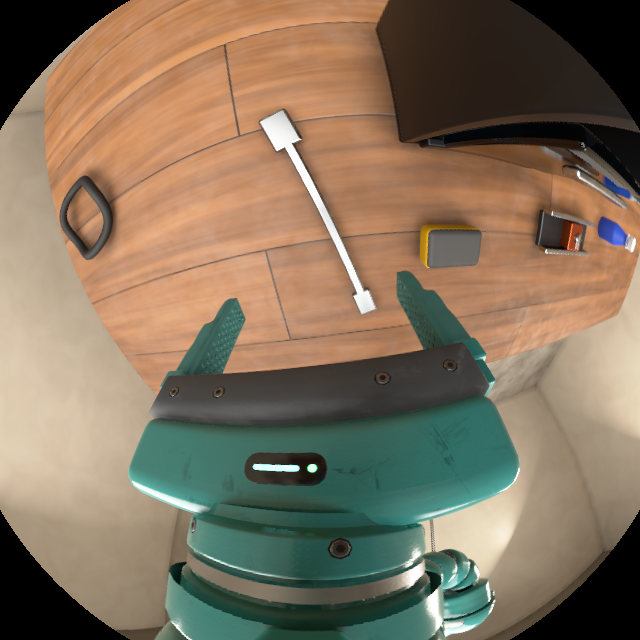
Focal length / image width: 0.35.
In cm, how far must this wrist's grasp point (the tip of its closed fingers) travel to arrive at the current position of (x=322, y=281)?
12.9

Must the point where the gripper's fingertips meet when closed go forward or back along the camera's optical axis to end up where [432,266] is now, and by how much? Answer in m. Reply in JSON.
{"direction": "forward", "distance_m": 0.081}

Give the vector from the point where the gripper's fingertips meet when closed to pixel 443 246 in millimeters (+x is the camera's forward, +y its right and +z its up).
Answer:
(65, 141, 66)

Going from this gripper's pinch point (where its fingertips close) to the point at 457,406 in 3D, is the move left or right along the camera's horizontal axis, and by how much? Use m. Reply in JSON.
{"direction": "right", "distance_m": 0.037}

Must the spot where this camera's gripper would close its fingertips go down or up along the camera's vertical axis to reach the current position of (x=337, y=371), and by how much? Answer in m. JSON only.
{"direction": "down", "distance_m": 0.031}

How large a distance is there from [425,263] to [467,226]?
75 mm

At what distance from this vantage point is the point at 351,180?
0.205 metres

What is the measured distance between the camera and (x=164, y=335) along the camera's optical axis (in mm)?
328

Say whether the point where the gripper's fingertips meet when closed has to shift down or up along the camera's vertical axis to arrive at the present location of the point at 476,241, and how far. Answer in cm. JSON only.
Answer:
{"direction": "up", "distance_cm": 7.7}

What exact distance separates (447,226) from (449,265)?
1.83 inches

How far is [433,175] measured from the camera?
0.195m

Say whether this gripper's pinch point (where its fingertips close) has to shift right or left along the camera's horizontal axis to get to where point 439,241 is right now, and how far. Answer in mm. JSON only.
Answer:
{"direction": "right", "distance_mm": 135}

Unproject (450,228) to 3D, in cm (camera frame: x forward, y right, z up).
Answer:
(20.9, 14.7, 10.3)

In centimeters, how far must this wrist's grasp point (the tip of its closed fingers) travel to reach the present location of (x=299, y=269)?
12.6

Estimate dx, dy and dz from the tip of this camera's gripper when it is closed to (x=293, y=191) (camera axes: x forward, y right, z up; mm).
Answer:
(61, -26, 122)

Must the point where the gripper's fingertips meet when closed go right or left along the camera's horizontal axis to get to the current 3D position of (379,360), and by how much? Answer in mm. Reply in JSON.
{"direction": "right", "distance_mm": 20}

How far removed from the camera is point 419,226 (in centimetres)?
23.3

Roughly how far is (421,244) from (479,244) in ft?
0.250

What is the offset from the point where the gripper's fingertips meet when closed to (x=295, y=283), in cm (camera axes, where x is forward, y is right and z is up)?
(12.6, -2.8, 3.0)

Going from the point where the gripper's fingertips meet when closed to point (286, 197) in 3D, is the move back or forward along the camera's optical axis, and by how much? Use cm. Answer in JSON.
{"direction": "forward", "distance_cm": 6.4}
